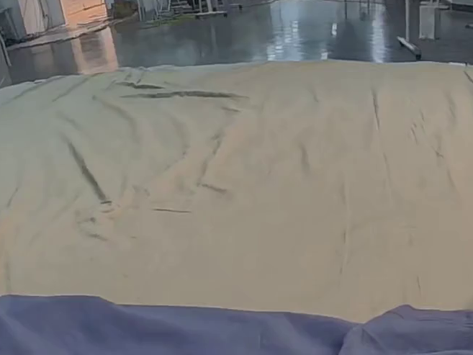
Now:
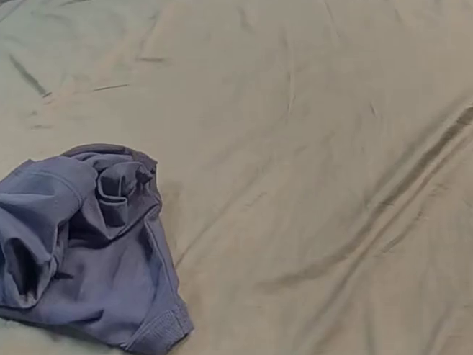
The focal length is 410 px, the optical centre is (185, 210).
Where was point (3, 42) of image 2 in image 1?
[62, 123]
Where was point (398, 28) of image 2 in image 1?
[450, 191]
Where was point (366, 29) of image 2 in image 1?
[419, 190]
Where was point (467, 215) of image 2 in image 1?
out of view
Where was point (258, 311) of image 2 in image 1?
out of view
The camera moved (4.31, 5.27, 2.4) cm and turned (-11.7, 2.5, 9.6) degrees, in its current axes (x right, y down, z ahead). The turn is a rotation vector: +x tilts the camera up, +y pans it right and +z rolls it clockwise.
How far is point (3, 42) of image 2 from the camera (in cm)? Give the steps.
Match in image 1: (62, 123)
Lens distortion: too large to triangulate
Depth by eye ≈ 82.0 cm
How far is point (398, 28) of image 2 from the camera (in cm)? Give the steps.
Match in image 1: (450, 191)
Lens distortion: too large to triangulate
Depth by eye ≈ 43.8 cm
